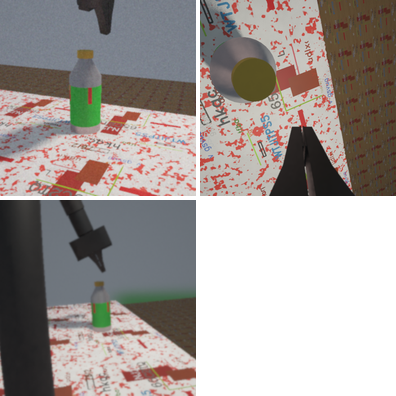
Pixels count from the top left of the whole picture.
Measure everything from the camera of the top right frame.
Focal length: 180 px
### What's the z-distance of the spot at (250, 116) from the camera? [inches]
11.3 in

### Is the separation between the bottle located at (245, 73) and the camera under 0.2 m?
yes

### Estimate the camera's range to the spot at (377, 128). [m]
1.859 m

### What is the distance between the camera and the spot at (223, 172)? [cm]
29.2 cm

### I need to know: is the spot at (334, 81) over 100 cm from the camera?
yes

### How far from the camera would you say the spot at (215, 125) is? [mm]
265 mm

